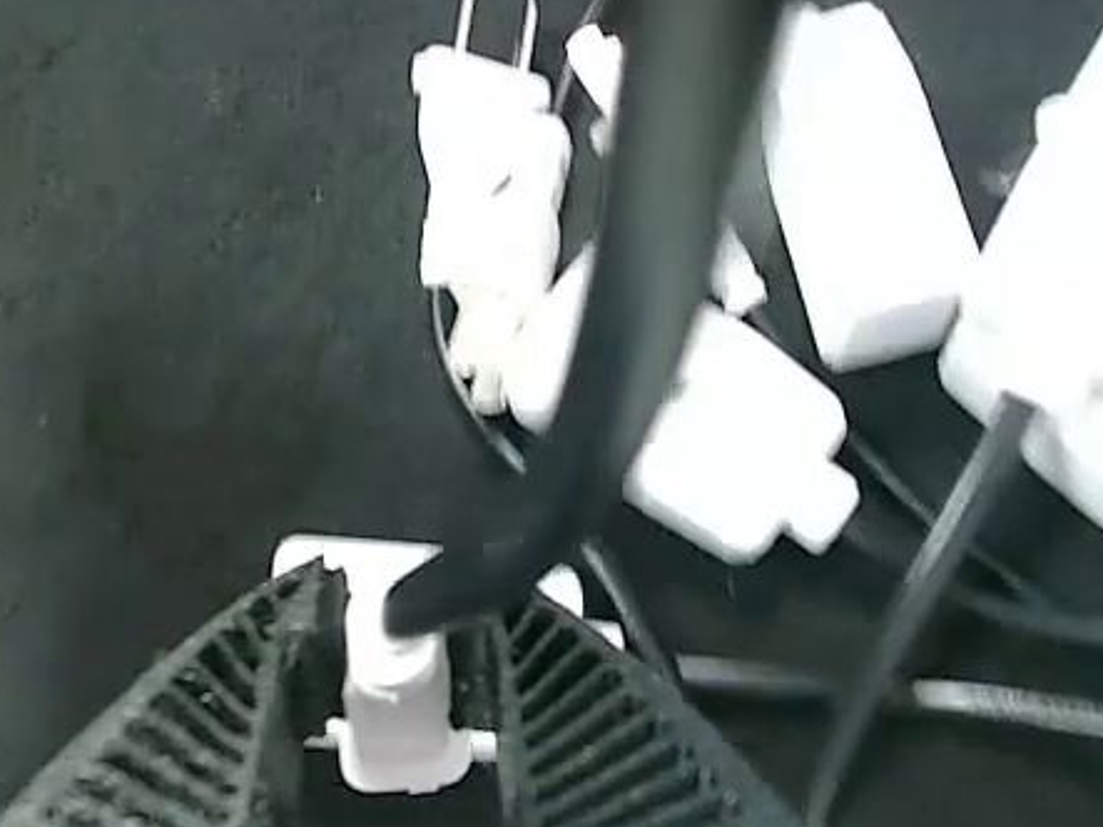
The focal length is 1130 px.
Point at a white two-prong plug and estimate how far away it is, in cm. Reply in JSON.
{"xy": [491, 138], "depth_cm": 20.9}
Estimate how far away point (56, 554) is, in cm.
21.5
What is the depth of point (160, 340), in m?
0.22
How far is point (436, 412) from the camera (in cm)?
20.6
